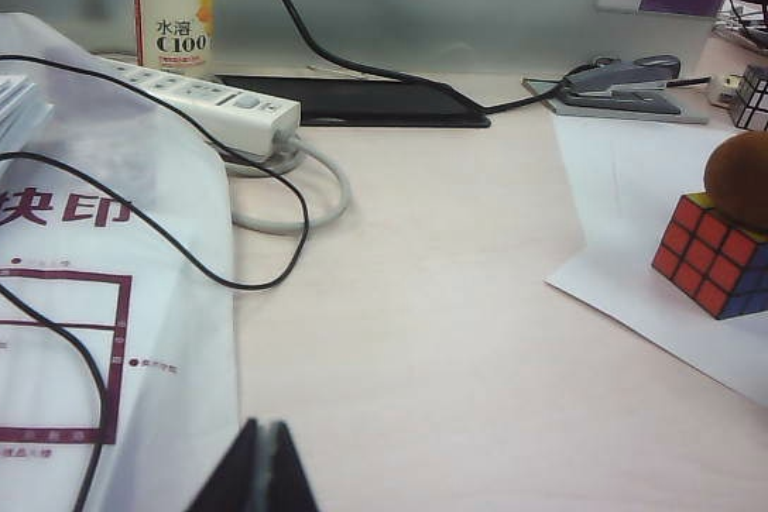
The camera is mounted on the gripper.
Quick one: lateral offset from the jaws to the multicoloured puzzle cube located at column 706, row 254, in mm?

Right 239 mm

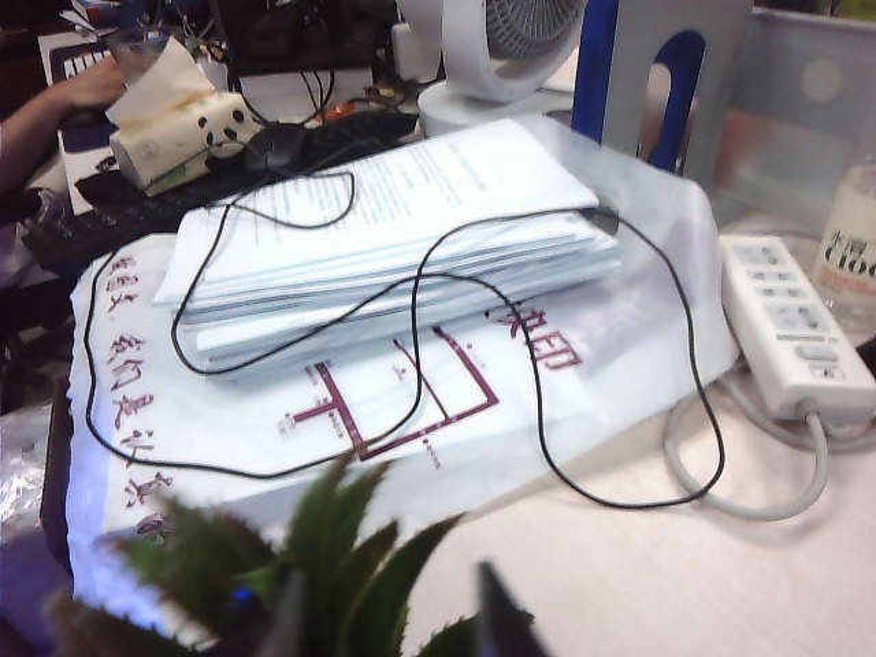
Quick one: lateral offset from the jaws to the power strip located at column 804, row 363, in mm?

Right 221 mm

